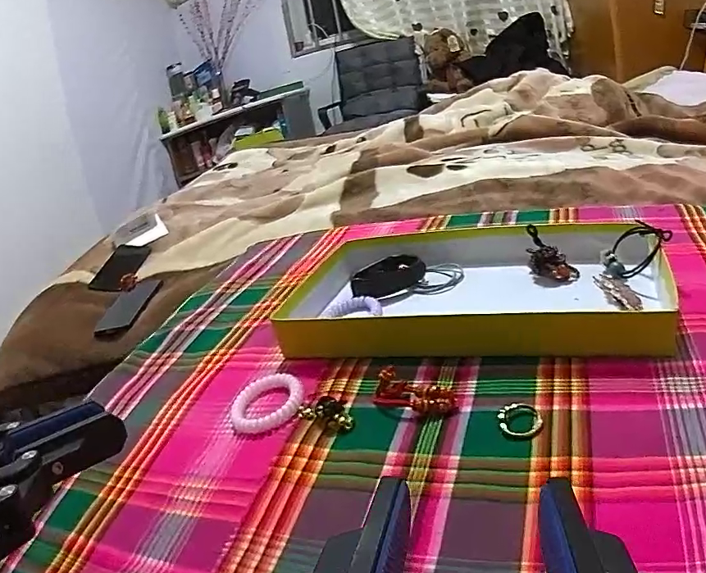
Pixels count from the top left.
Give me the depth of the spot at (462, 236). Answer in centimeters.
44.3 centimeters
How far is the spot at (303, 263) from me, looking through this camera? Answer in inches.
22.2 inches
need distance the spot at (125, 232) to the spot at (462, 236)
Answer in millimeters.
853 millimeters
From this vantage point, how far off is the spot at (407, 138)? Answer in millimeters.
1402 millimeters
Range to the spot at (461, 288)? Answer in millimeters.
407 millimeters
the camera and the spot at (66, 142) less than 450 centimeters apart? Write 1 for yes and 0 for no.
1
